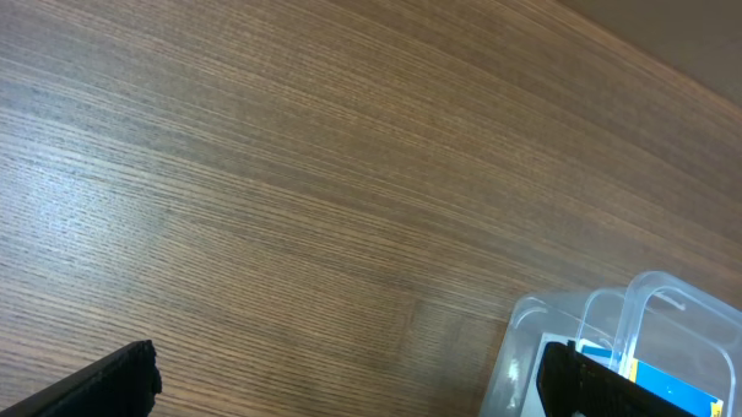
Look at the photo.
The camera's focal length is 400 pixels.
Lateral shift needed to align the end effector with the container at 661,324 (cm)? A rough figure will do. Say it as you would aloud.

right eighteen centimetres

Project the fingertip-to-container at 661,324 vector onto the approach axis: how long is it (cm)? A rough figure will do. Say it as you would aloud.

eleven centimetres

